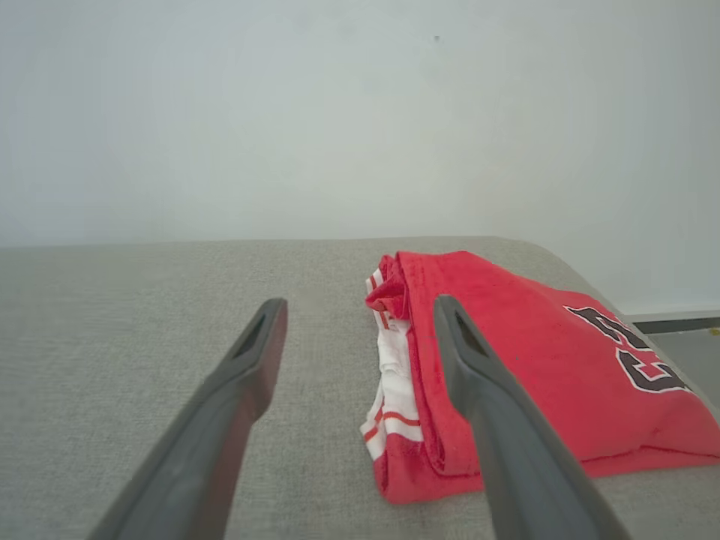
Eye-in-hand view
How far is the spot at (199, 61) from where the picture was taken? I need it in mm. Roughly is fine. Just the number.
474
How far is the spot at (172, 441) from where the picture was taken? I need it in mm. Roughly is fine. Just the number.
66
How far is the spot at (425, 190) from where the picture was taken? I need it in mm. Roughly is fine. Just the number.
581
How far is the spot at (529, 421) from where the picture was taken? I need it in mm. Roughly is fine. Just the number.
68
